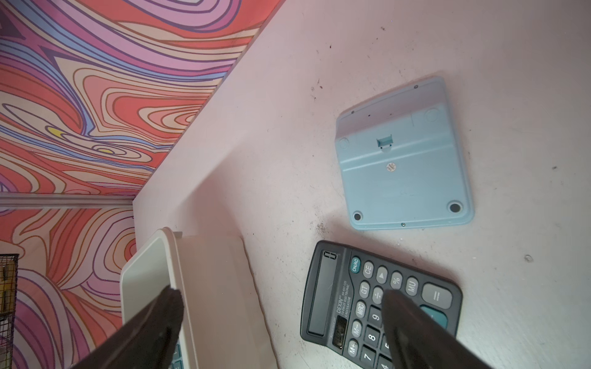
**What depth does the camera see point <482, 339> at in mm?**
193 mm.

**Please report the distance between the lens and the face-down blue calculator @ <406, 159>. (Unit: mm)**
218 mm.

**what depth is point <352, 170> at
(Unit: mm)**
253 mm.

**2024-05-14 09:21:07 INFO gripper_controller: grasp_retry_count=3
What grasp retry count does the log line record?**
The log line records a grasp retry count of 3.

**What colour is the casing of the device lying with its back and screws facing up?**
Pale blue

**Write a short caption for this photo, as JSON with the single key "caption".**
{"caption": "A dark calculator and a pale blue device lying face down on a light surface, beside a white container and a swirly patterned background"}

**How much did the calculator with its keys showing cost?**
The photo can't show what the calculator cost.

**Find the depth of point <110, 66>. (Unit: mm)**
413 mm.

